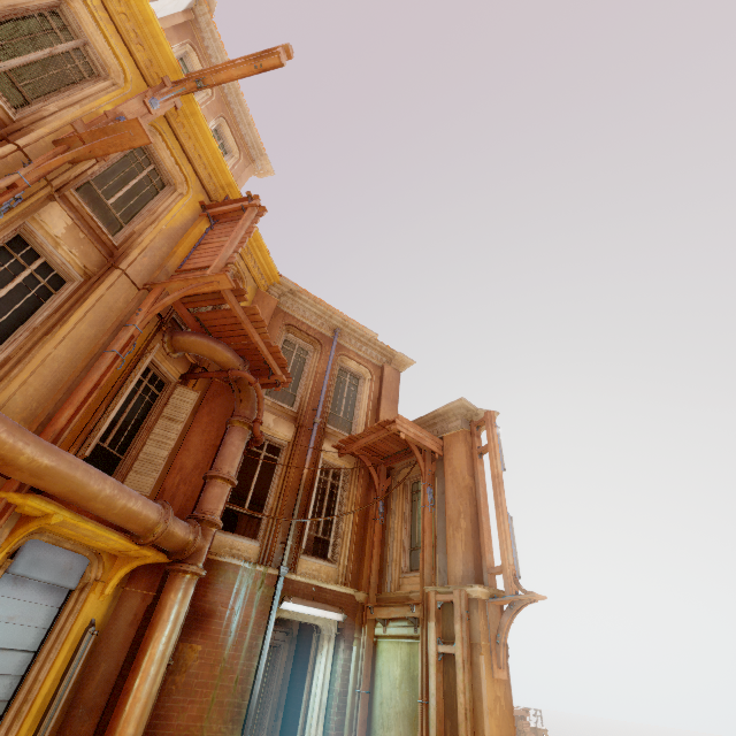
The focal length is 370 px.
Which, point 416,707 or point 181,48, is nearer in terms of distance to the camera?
point 416,707

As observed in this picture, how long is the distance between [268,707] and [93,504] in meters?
7.81

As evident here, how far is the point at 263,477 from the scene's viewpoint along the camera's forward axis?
1433 cm

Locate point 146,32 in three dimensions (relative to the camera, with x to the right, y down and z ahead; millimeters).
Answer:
(-4674, -7078, 7770)

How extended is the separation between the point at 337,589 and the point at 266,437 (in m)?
4.29

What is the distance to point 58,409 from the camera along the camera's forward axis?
18.8 ft

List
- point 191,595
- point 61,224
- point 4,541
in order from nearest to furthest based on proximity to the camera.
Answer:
1. point 4,541
2. point 61,224
3. point 191,595

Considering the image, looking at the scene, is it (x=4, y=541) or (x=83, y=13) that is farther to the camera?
(x=83, y=13)

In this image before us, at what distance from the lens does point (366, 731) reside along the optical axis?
25.6ft

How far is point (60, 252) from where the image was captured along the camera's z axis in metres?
6.34

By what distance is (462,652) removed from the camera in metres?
6.91

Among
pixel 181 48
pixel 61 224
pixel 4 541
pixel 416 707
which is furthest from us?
pixel 181 48

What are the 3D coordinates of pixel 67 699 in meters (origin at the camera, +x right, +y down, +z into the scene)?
(-4.64, 5.12, 5.68)

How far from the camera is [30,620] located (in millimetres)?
5496

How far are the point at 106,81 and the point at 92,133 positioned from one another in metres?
2.70

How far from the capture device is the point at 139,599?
22.3 feet

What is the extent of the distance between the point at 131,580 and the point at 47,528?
205 centimetres

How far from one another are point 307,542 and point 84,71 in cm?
2031

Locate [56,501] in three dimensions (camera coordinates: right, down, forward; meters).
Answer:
(-4.80, 2.07, 5.68)

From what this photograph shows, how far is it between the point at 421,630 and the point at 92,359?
829 cm

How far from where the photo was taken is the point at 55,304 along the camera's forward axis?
6.23 m

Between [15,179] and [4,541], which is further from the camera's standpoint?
[15,179]

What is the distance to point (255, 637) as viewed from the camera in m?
7.63
